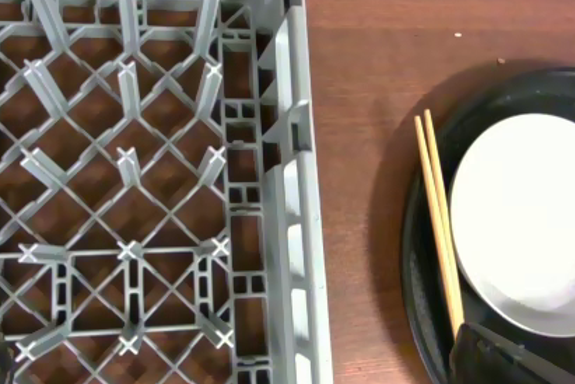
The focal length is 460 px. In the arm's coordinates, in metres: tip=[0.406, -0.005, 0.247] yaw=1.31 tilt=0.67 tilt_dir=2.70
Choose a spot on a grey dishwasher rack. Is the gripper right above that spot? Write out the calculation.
Grey dishwasher rack: pixel (52, 167)
Where the gripper would land: (184, 303)
Offset right in the picture ≈ -0.095 m
Offset up in the picture ≈ 0.092 m
Picture right, in the arm's axes = (cos(yaw), sin(yaw)) = (cos(1.31), sin(1.31)) = (0.258, 0.966)
Picture up, in the arm's axes = (-sin(yaw), cos(yaw)) = (-0.966, 0.258)
Move = offset right × picture right + offset up × picture up = -0.095 × (0.258, 0.966) + 0.092 × (-0.966, 0.258) = (-0.113, -0.068) m
Target = tip + move = (0.406, -0.005) + (-0.113, -0.068) = (0.293, -0.073) m
Length of the move = √((-0.113)² + (-0.068)²) = 0.132 m
Lined up (within 0.02 m)? 0.132 ≥ 0.02, so no
